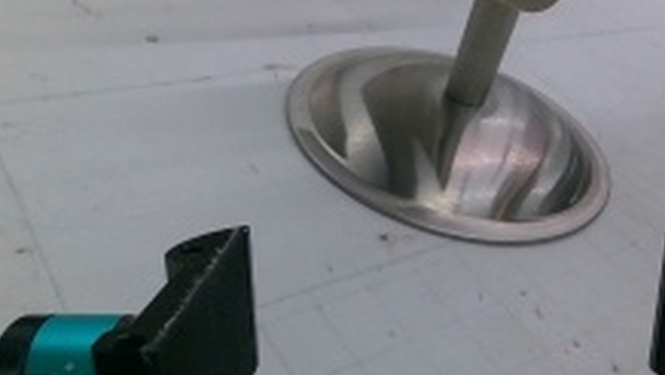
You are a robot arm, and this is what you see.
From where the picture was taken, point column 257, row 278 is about 21.2 centimeters away.
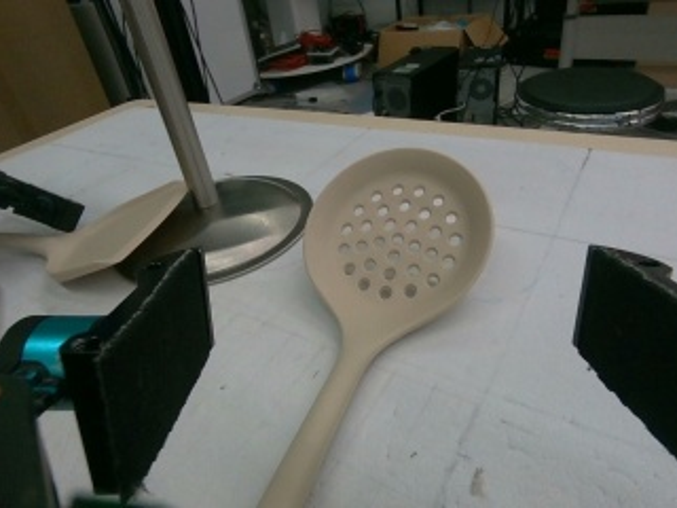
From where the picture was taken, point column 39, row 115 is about 178.4 centimeters away.
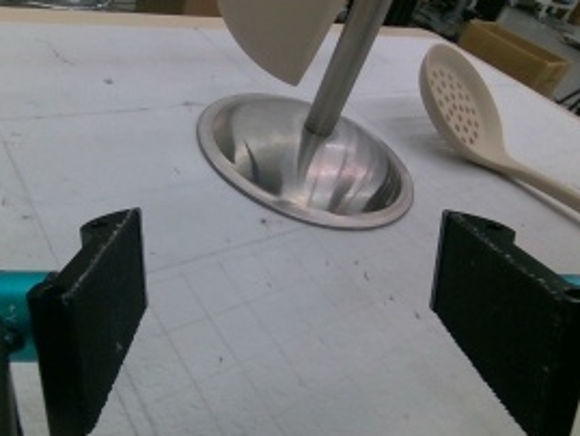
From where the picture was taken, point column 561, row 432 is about 7.4 centimeters away.
